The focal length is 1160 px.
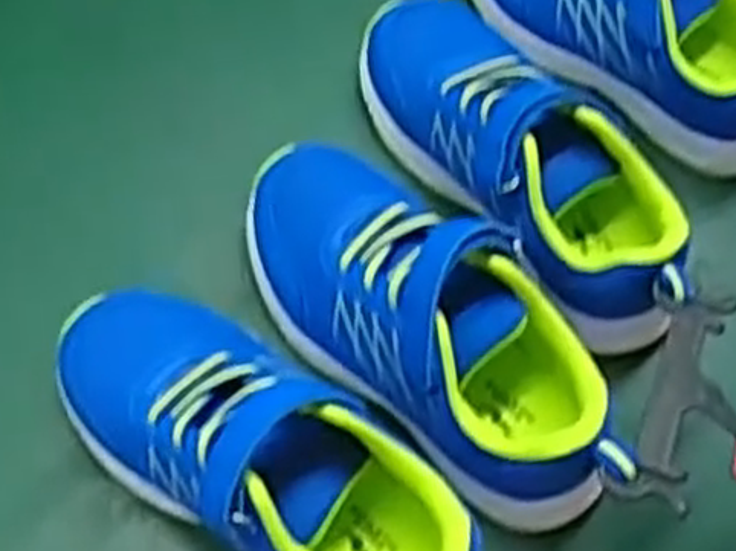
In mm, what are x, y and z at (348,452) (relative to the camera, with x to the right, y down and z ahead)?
(-7, 70, 462)

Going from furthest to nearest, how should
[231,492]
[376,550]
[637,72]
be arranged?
[637,72], [376,550], [231,492]

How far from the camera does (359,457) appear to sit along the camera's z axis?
46.4 centimetres

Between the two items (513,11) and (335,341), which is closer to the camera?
(335,341)

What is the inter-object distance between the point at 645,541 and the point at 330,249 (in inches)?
7.37

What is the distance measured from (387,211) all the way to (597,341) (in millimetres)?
111

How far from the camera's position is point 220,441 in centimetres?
43.8

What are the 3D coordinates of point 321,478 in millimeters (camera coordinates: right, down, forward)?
(-18, 79, 456)

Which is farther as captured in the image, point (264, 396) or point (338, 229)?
point (338, 229)

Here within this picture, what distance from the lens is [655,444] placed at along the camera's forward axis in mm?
452

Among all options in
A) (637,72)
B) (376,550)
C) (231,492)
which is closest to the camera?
(231,492)

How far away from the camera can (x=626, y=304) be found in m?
0.497

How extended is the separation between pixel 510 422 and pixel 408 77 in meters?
0.172

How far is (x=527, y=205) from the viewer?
0.508m

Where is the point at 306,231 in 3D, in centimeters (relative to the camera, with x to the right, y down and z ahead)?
(-2.7, -2.0, 51.1)

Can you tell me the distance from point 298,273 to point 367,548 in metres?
0.121

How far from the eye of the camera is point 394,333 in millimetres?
481

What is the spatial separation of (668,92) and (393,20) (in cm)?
13.9

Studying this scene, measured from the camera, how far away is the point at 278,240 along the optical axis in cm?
51.8

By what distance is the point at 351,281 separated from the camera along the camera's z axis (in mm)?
495

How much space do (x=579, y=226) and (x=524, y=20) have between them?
0.390 ft

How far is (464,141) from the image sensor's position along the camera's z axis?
0.527 meters

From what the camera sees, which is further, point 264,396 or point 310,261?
point 310,261
